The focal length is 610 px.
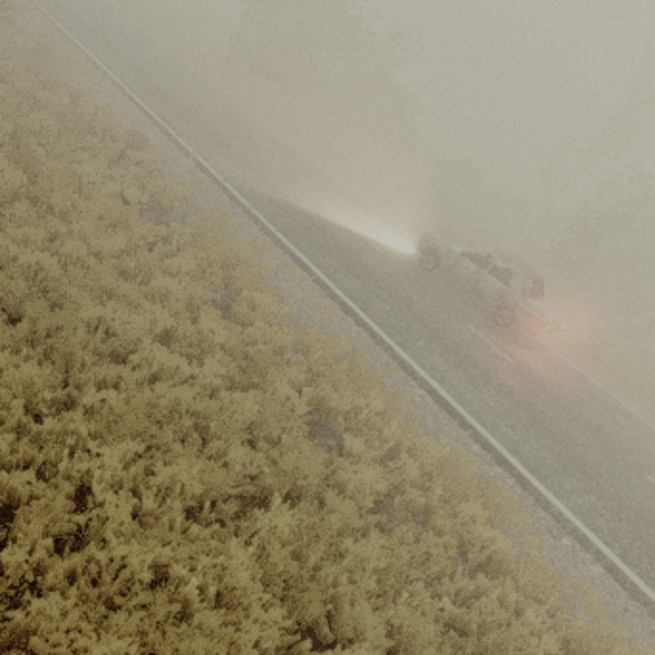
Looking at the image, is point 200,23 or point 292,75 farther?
point 200,23

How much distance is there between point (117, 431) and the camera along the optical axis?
625cm

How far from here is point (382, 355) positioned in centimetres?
1235

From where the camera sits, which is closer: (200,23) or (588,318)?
(588,318)

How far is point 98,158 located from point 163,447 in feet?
31.1

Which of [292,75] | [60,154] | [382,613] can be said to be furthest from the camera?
[292,75]

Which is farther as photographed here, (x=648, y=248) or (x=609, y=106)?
(x=609, y=106)

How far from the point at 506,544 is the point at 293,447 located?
2.85 m

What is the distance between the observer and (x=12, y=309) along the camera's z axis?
760cm

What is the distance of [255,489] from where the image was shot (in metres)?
7.01

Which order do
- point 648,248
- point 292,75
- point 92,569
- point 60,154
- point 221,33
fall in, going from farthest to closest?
point 221,33 → point 292,75 → point 648,248 → point 60,154 → point 92,569

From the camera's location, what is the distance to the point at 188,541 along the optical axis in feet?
19.2

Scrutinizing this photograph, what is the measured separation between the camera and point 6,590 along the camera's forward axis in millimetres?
4133

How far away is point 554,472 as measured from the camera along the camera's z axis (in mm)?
11119

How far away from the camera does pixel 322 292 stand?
540 inches
